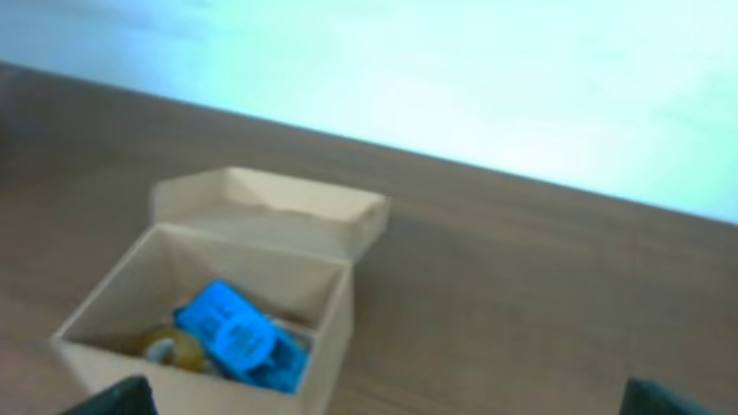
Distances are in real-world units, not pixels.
- point (282,385) → point (645,78) length: 0.54 m.
- point (235,201) → point (0,253) length: 0.27 m.
- point (96,270) → point (117,319) length: 0.15 m.
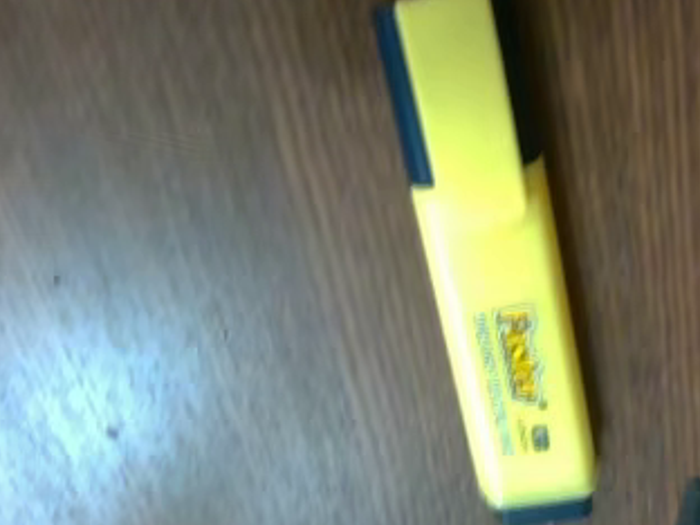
- point (375,207) → point (550,483) length: 0.07 m.
- point (57,391) → point (613,494) length: 0.14 m.
- point (532,214) → point (288,301) length: 0.06 m.
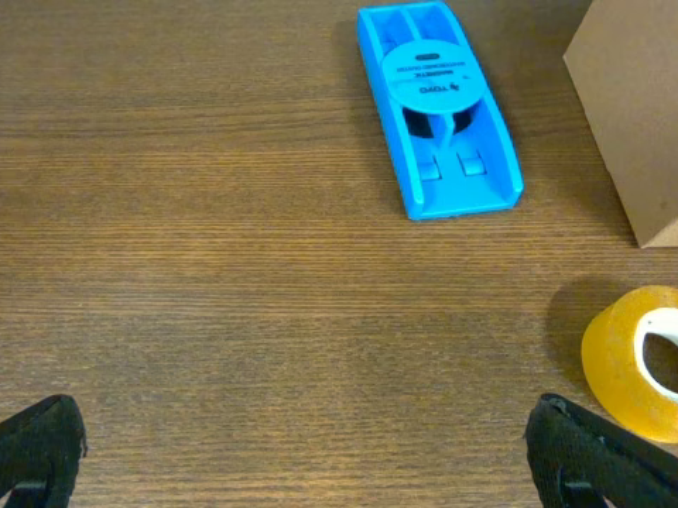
- point (454,20) → point (96,240) length: 0.23 m.
- point (219,459) → point (287,332) length: 0.06 m.
- point (302,352) → point (273,208) length: 0.08 m.
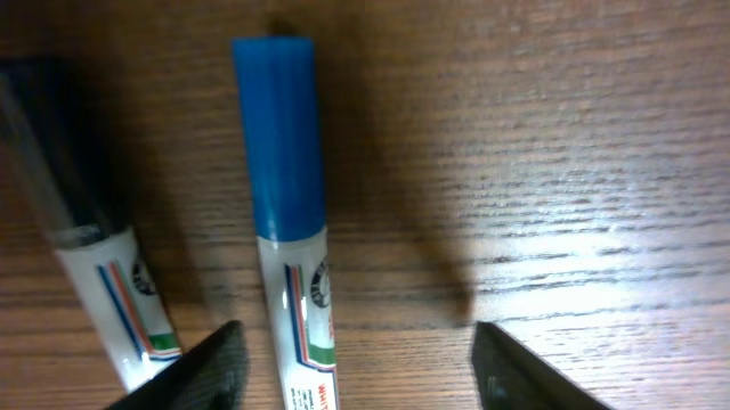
- point (80,128) → point (163,71) length: 0.02 m.
- point (31,68) → point (519,164) length: 0.10 m.
- point (210,27) → point (583,212) length: 0.09 m.
